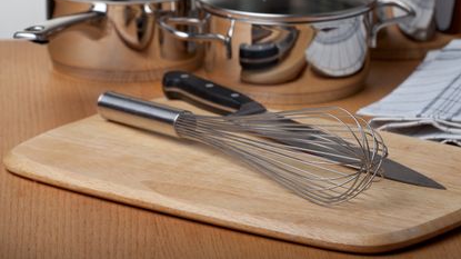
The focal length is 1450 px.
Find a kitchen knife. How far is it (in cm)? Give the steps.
Location: (253, 107)
Edge pixels: (164, 78), (442, 187)
Span in the image = √((442 − 164)² + (187 − 78)²) = 299 px
True span ≈ 29.5 cm
Distance = focal length × true span / span in the image = 1450 × 29.5 / 299 = 143.1 cm
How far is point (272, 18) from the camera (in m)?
1.459
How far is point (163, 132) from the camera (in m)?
1.371
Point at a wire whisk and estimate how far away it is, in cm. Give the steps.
Location: (273, 143)
Edge pixels: (98, 106), (380, 166)
Span in the image = √((380 − 98)² + (166 − 106)²) = 288 px
True span ≈ 26.4 cm
Distance = focal length × true span / span in the image = 1450 × 26.4 / 288 = 132.9 cm
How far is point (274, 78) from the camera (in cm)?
149.3
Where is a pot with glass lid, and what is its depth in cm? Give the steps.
Location: (289, 25)
Edge pixels: (167, 29), (411, 16)
Span in the image = √((411 − 167)² + (29 − 16)²) = 244 px
True span ≈ 25.1 cm
Distance = focal length × true span / span in the image = 1450 × 25.1 / 244 = 149.2 cm
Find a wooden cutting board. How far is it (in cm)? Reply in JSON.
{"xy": [262, 199], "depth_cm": 126.2}
